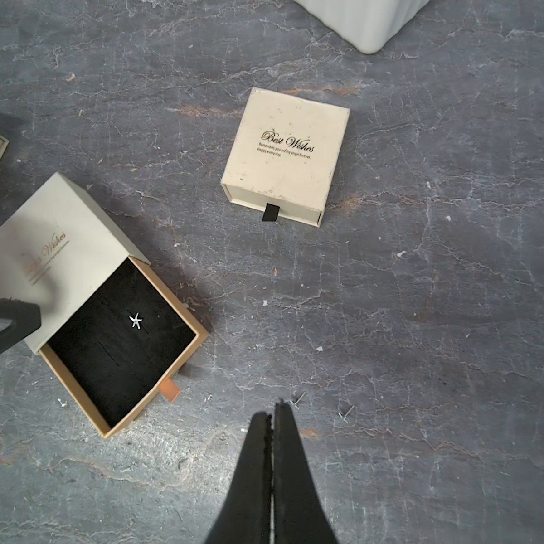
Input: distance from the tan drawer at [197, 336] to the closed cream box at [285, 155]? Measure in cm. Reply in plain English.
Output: Going straight from the tan drawer at [197, 336] to the closed cream box at [285, 155] covers 14.6 centimetres.
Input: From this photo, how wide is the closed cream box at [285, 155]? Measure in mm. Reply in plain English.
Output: The width of the closed cream box at [285, 155] is 82 millimetres.
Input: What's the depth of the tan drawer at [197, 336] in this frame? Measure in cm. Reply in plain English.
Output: In camera coordinates, the tan drawer at [197, 336] has a depth of 23.3 centimetres.
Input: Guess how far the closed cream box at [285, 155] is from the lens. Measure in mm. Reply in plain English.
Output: In this image, the depth of the closed cream box at [285, 155] is roughly 235 millimetres.
